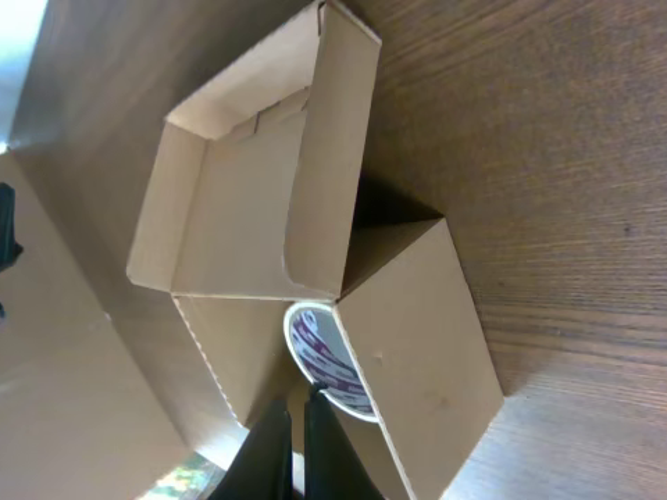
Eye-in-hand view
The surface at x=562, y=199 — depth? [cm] 22.0 centimeters
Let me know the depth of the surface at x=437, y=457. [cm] 25.7 centimeters
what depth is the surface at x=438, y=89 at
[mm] 233 millimeters
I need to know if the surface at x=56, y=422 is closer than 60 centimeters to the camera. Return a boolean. false
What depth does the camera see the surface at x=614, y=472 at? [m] 0.276 meters
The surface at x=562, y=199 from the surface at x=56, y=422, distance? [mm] 1066 millimeters
